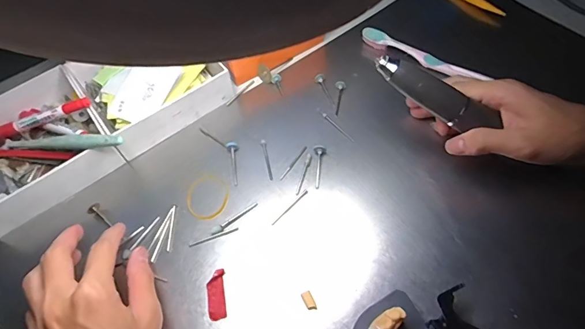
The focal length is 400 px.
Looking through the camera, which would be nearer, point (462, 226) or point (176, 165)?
point (462, 226)

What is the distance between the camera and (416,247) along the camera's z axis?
1.066 ft

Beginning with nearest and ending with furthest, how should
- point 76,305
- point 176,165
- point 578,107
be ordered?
point 76,305 → point 578,107 → point 176,165

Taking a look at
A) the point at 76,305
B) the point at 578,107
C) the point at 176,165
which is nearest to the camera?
the point at 76,305

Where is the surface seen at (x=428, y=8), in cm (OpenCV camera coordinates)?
(17.4, -19.9, 51.6)

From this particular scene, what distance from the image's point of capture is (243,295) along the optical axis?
317mm

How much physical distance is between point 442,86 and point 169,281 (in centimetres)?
26.9

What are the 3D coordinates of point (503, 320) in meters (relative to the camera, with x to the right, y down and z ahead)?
(0.154, 0.113, 0.294)

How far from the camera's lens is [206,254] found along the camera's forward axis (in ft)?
1.115

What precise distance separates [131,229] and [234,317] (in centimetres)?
12.5

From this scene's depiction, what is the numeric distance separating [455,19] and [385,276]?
1.140 feet

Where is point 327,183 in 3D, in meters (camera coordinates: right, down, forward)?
(0.031, 0.017, 0.362)

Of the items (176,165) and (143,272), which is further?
(176,165)

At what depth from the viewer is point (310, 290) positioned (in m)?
0.314

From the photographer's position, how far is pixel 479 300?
0.303m

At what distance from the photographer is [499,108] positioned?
317 millimetres

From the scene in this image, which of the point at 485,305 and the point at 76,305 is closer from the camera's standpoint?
the point at 76,305

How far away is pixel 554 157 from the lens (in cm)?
29.3

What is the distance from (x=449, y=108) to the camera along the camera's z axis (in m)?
0.320

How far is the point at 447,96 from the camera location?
1.043 feet

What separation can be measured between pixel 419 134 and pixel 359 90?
2.97 inches

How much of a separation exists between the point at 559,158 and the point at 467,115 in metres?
0.071

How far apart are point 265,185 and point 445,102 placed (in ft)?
0.555
